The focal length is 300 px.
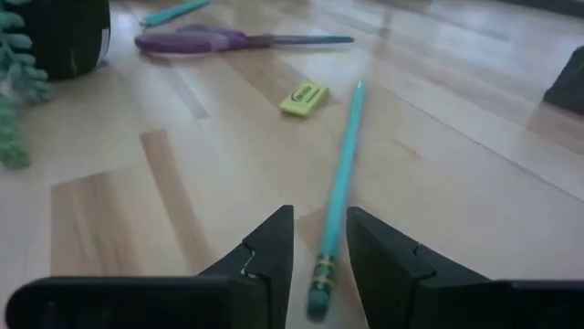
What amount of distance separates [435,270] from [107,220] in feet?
0.424

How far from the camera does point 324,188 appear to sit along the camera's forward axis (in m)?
0.148

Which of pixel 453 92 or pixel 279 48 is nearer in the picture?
pixel 453 92

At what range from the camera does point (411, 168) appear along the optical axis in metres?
0.162

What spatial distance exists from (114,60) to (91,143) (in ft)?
0.415

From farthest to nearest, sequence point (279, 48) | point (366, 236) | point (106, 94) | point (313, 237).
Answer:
point (279, 48), point (106, 94), point (313, 237), point (366, 236)

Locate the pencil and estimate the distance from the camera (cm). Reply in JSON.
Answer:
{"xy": [338, 197], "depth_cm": 14.1}

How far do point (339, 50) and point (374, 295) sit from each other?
267 millimetres

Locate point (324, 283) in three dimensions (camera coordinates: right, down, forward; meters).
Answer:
(0.011, 0.042, 0.106)

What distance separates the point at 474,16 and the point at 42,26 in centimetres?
50.8

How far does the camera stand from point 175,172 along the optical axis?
153 mm

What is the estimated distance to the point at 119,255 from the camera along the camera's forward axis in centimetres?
11.6

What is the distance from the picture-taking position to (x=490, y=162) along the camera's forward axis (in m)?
0.169

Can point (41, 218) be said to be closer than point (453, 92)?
Yes

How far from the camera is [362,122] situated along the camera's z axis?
7.69 inches

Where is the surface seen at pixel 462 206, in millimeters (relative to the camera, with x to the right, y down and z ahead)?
(82, 19, 142)

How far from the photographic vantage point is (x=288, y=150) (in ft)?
0.558

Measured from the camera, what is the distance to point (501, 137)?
0.189 metres
